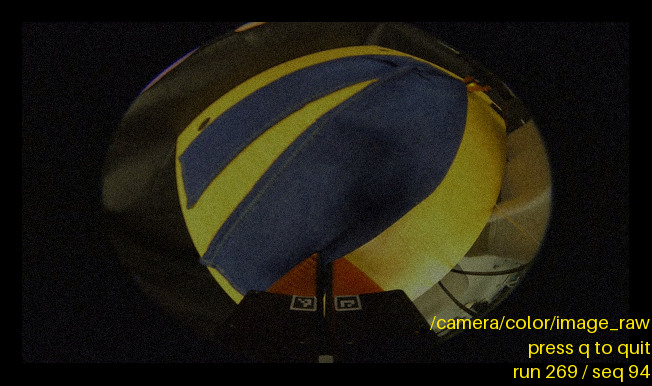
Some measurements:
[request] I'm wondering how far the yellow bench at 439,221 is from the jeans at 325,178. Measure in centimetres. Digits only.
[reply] 15.6
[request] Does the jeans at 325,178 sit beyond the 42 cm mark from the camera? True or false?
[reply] false
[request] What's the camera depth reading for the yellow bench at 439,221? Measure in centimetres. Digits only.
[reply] 14.6
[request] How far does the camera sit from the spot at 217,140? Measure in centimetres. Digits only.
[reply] 22.5
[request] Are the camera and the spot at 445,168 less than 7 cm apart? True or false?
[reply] false
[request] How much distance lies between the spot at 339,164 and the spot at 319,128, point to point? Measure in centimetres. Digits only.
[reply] 7.5
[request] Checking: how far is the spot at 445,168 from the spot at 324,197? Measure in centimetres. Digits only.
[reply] 17.4
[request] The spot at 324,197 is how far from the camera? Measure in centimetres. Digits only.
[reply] 16.9
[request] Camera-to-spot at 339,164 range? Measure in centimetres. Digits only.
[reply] 17.9
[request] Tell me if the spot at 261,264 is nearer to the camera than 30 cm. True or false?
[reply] true
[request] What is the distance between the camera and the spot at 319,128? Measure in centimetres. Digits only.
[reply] 19.8
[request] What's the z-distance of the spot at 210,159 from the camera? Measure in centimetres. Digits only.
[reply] 21.5
